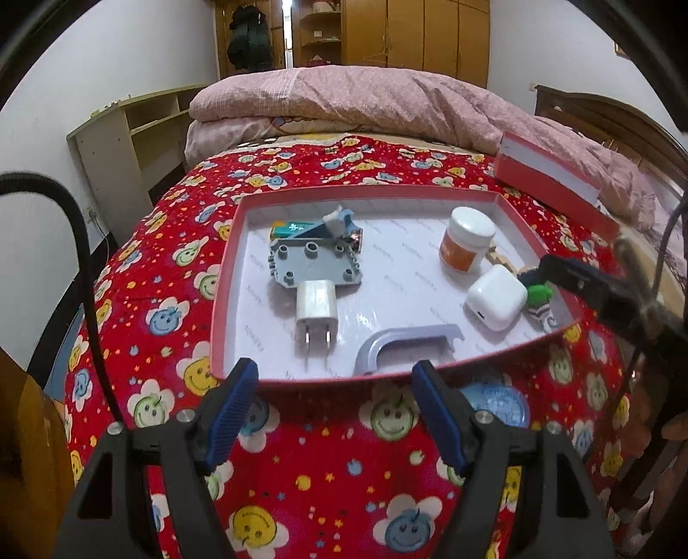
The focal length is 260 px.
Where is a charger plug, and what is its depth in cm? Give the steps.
Location: (316, 305)
Edge pixels: (296, 315), (337, 314)
Size in the image = √((337 − 296)² + (315 − 314)²) = 41 px
True size ≈ 2.4 cm
Depth = focal length × true size ÷ size in the image = 260 × 2.4 ÷ 41 = 15.2 cm
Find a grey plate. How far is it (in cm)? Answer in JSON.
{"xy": [314, 262], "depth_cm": 19.6}
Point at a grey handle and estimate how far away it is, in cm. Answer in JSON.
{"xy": [408, 334], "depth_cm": 15.7}
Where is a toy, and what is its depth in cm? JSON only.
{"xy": [540, 295], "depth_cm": 16.7}
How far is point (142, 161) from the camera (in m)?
1.102
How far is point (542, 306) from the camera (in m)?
0.166
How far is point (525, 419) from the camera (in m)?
0.122
